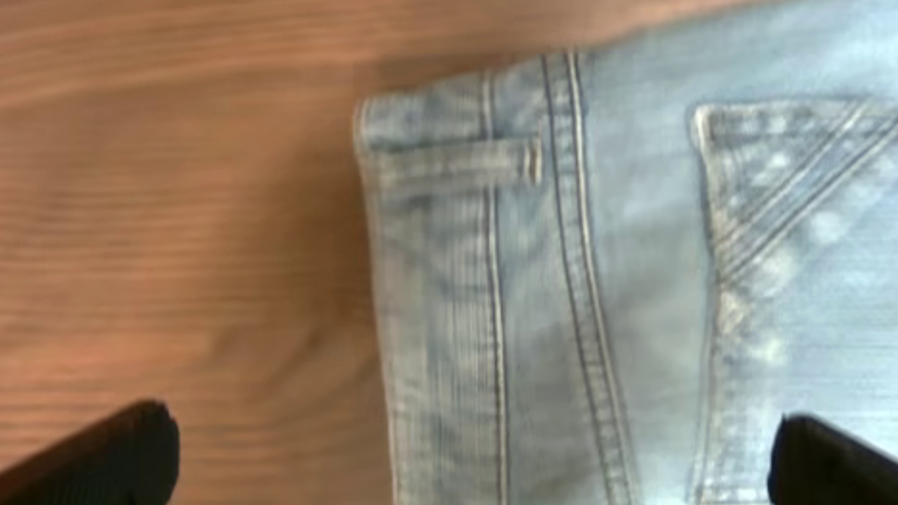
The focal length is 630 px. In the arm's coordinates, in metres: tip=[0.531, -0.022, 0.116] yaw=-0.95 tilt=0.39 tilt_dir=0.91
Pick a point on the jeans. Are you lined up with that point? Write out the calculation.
Jeans: at (730, 221)
Going straight down, the gripper lands at: (517, 287)
Offset right in the picture ~ 0.070 m
Offset up in the picture ~ 0.025 m
Picture right, in the arm's axes = (cos(yaw), sin(yaw)) = (cos(-0.95), sin(-0.95)) = (0.582, -0.813)
Picture up, in the arm's axes = (-sin(yaw), cos(yaw)) = (0.813, 0.582)
Move = offset right * picture right + offset up * picture up = 0.070 * (0.582, -0.813) + 0.025 * (0.813, 0.582) = (0.061, -0.042) m
Target = tip + move = (0.531, -0.022) + (0.061, -0.042) = (0.592, -0.064) m
Length of the move = sqrt(0.061**2 + (-0.042)**2) = 0.074 m
Lined up (within 0.02 m)? 0.074 >= 0.02, so no
